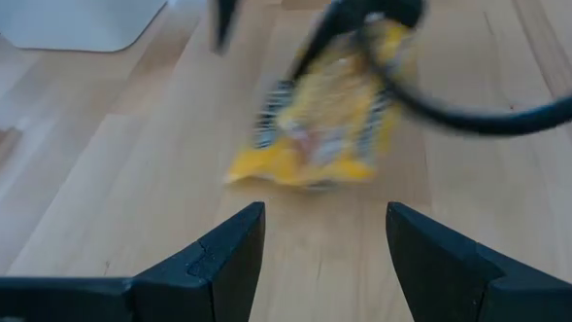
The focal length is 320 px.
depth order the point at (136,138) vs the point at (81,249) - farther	The point at (136,138).
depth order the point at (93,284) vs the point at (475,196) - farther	The point at (475,196).
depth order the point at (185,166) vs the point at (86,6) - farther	The point at (86,6).
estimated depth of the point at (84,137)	29 centimetres.
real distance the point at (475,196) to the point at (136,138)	27 centimetres.
